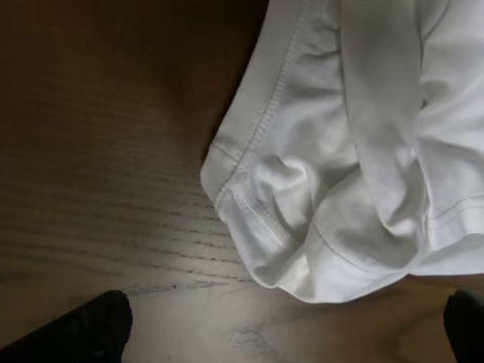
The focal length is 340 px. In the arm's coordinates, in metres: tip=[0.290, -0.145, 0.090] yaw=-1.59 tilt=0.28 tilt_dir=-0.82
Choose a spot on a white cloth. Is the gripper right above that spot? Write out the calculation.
White cloth: at (412, 157)
Spot straight below the gripper: (251, 202)
Error right in the image ≈ 0.086 m
Error up in the image ≈ 0.027 m
Image right, in the arm's axes = (cos(yaw), sin(yaw)) = (cos(-1.59), sin(-1.59)) = (-0.019, -1.000)
Image up, in the arm's axes = (-sin(yaw), cos(yaw)) = (1.000, -0.019)
Move = error right × image right + error up × image up = 0.086 × (-0.019, -1.000) + 0.027 × (1.000, -0.019) = (0.025, -0.087) m
Goal = tip + move = (0.290, -0.145) + (0.025, -0.087) = (0.315, -0.232) m
Distance to move = √(0.025² + (-0.087)²) = 0.091 m
Lined up (within 0.02 m)? 0.091 ≥ 0.02, so no
